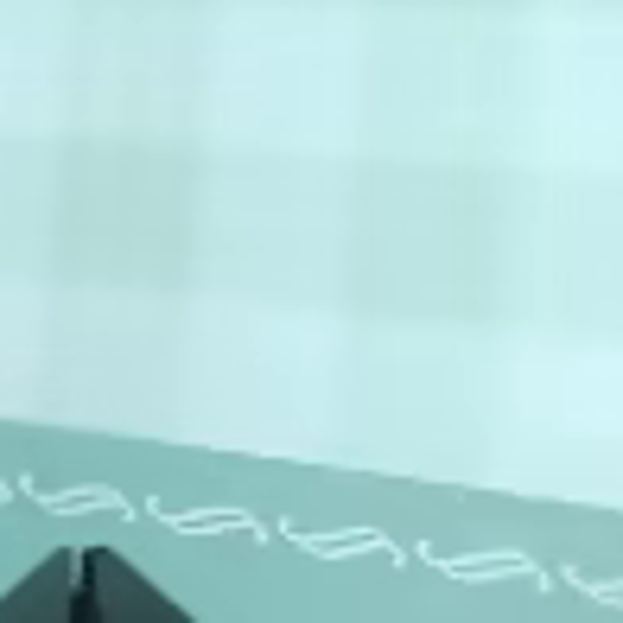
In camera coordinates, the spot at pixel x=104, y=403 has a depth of 397 mm.
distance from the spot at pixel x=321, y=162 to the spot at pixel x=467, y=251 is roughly 44 mm
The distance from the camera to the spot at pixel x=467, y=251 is 385 mm.
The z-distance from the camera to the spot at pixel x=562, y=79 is 384 mm.
